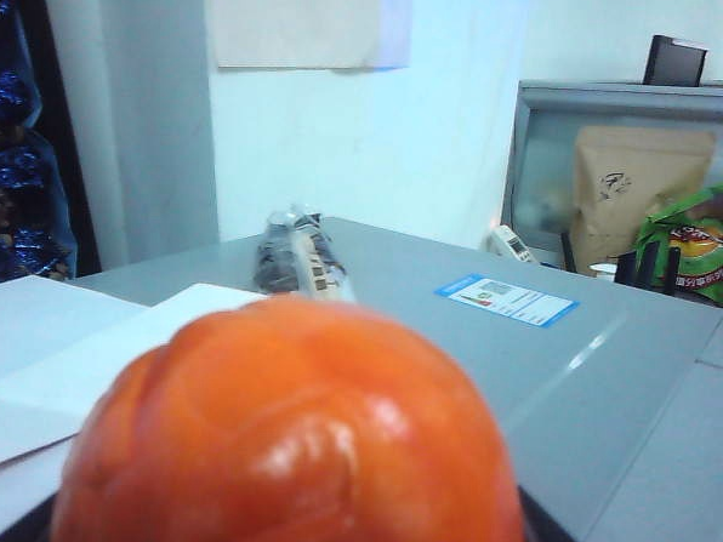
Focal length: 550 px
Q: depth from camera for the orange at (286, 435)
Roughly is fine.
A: 0.06 m
